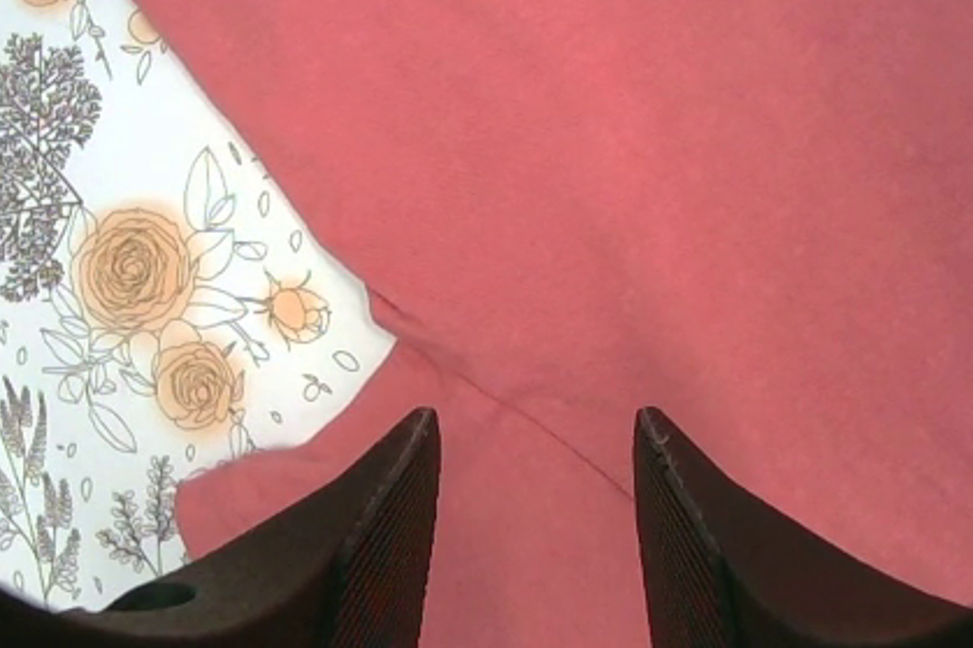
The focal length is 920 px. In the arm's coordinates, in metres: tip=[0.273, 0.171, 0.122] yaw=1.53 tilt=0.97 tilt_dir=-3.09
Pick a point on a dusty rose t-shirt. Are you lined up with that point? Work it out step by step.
Dusty rose t-shirt: pixel (697, 82)
Going straight down, the gripper lands at: (593, 416)
Offset right in the image ≈ 0.030 m
Offset up in the image ≈ 0.093 m
Image right, in the arm's axes = (cos(yaw), sin(yaw)) = (cos(1.53), sin(1.53)) = (0.041, 0.999)
Image up, in the arm's axes = (-sin(yaw), cos(yaw)) = (-0.999, 0.041)
Move = offset right × image right + offset up × image up = 0.030 × (0.041, 0.999) + 0.093 × (-0.999, 0.041) = (-0.092, 0.034) m
New position = tip + move = (0.273, 0.171) + (-0.092, 0.034) = (0.181, 0.205) m
Length of the move = √((-0.092)² + 0.034²) = 0.098 m
Lined up (within 0.02 m)? 0.098 ≥ 0.02, so no
